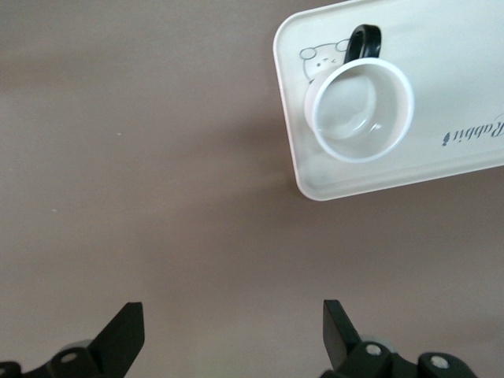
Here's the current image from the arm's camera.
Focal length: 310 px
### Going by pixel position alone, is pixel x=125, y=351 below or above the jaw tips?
Pixel x=125, y=351 appears below the jaw tips in the photo.

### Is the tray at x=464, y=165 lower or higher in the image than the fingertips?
In the image, the tray at x=464, y=165 appears higher than the fingertips.

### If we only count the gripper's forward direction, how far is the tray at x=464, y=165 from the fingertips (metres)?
The tray at x=464, y=165: 0.234 m.

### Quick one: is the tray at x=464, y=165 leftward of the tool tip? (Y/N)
N

